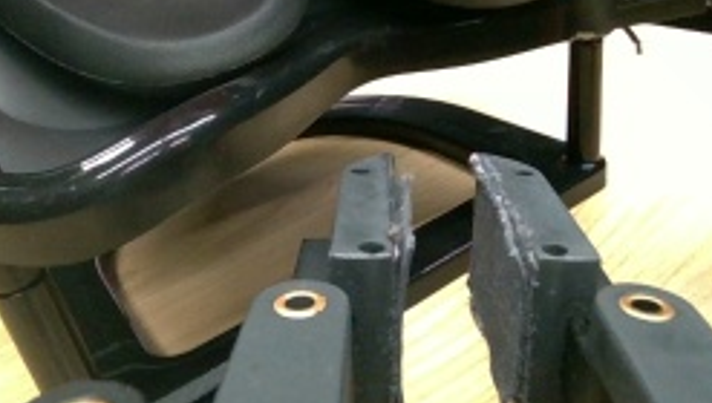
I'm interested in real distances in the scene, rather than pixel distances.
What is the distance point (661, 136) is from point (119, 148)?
0.994ft

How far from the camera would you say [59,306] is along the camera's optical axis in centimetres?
18.3

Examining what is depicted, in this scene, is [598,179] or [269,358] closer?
[269,358]

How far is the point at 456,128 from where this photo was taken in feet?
1.210

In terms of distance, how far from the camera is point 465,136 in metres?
0.358

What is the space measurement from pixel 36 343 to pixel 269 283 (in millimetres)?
118

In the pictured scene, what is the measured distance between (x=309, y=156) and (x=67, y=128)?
0.217 m

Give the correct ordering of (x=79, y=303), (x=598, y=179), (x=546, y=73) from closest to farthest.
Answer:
1. (x=79, y=303)
2. (x=598, y=179)
3. (x=546, y=73)

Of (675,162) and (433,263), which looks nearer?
(433,263)

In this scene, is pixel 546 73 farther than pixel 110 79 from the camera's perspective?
Yes

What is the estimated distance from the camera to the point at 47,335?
0.601ft

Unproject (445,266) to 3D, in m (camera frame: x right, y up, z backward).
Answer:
(0.038, -0.027, -0.266)

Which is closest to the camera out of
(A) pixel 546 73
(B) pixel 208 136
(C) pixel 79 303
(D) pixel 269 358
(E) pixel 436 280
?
(D) pixel 269 358

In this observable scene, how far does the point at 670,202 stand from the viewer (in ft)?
0.974

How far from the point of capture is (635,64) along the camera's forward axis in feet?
1.471

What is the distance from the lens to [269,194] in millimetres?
361

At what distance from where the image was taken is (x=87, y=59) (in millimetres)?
180

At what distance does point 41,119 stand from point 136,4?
44 millimetres

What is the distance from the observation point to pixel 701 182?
0.307 m

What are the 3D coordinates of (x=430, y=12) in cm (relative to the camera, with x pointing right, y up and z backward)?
(2.7, 6.8, -22.2)

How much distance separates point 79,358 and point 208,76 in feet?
0.307

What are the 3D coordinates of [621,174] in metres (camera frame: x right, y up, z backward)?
(0.140, 0.014, -0.325)

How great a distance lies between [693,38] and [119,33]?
0.456 meters
